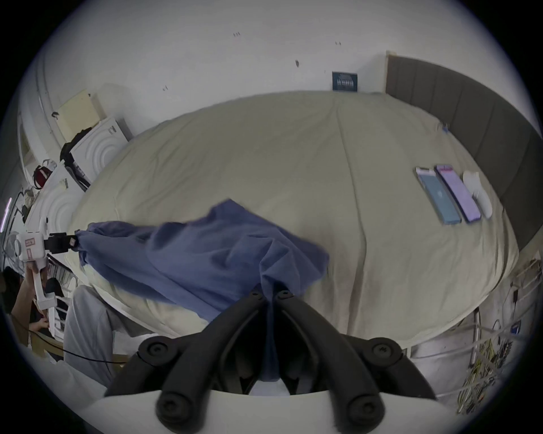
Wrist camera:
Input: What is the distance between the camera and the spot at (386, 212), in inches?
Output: 8.1 inches or so.
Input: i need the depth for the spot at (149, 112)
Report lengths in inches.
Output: I'd estimate 36.3 inches.
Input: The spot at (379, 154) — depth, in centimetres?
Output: Estimated at 28.0 centimetres.
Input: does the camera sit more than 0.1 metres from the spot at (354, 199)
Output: yes
